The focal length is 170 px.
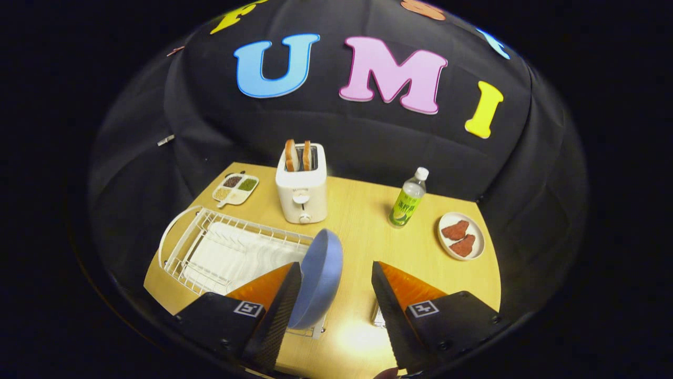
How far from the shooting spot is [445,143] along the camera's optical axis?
0.545 metres

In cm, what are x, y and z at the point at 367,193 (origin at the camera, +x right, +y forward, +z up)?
(9.0, 57.3, 1.1)

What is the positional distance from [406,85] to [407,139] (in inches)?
9.03

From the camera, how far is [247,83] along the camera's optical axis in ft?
1.350

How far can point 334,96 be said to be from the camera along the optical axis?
0.461 m

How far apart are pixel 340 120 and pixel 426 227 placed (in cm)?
48.2

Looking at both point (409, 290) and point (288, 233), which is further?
point (288, 233)

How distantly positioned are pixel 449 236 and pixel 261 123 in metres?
0.782

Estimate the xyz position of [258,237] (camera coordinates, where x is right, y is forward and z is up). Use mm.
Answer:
(-211, 394, -119)

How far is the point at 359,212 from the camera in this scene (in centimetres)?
50.4

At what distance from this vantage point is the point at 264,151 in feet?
2.126

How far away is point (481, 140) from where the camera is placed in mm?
509

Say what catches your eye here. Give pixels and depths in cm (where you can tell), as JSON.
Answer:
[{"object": "toaster", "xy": [302, 192], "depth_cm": 36.1}, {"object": "dish rack", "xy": [210, 247], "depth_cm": 34.2}, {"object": "plate", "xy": [319, 273]}, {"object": "table", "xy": [363, 221], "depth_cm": 48.0}, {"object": "bottle", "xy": [408, 199], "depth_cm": 39.3}, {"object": "divided tray", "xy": [235, 189], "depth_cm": 51.0}]

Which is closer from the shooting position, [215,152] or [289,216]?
[289,216]

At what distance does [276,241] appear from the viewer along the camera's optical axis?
0.392 meters

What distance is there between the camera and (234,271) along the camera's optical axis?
1.013 ft

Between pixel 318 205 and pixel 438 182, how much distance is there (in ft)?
1.880

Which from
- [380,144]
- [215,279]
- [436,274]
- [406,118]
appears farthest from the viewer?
[380,144]
